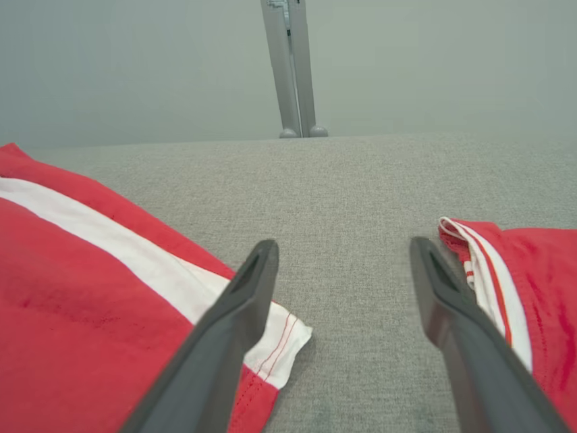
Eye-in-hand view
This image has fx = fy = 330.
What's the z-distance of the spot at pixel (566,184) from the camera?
approximately 10.8 in
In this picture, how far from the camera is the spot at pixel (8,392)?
approximately 5.7 in
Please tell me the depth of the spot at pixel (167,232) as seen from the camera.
approximately 8.8 in
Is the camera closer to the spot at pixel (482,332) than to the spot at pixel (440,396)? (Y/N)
Y
